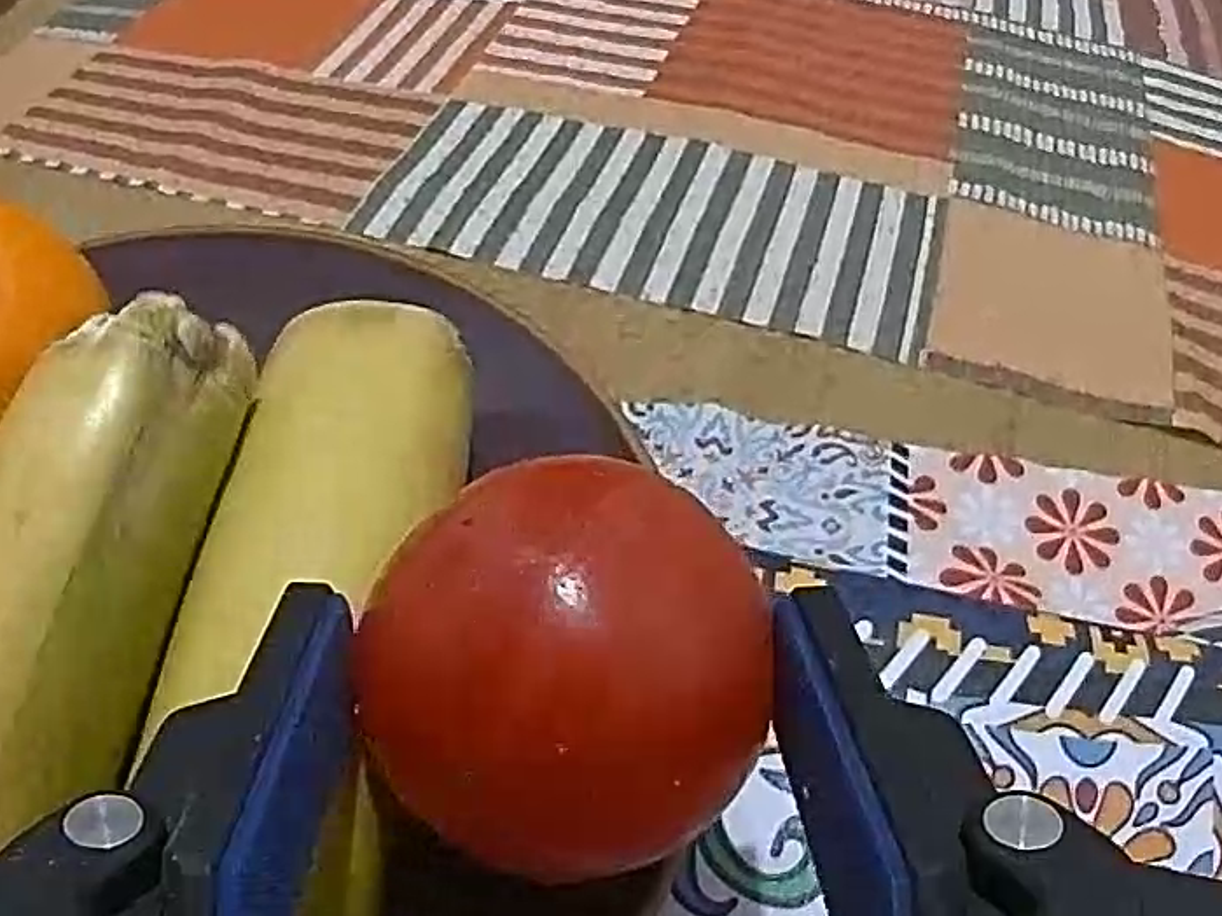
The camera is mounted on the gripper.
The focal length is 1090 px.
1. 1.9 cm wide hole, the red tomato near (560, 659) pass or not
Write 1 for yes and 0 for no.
0
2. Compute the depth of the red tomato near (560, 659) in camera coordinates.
4.0 in
